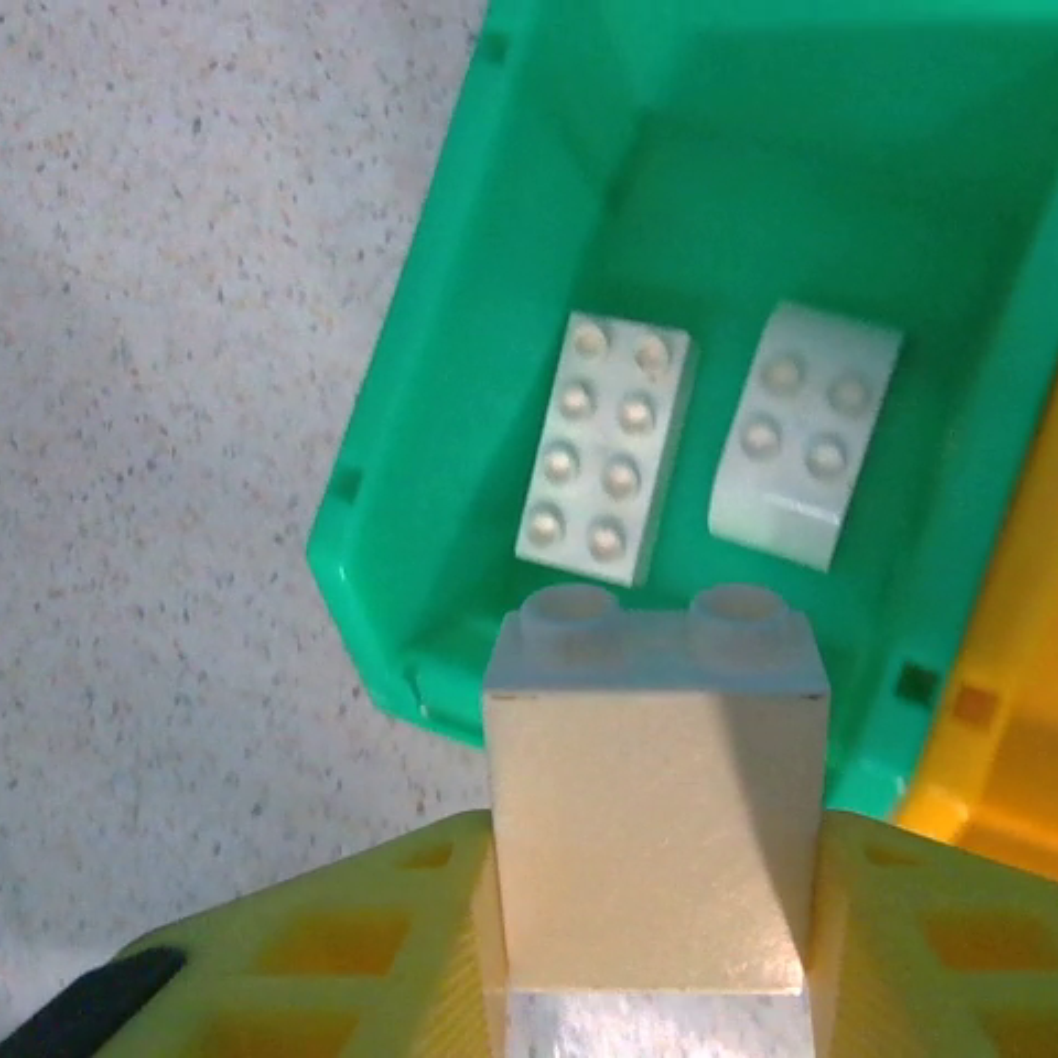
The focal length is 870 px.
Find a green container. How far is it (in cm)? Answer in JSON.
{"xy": [898, 164], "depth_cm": 20.7}
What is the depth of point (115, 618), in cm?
27.3
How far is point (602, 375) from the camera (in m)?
0.215
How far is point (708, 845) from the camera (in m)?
0.085
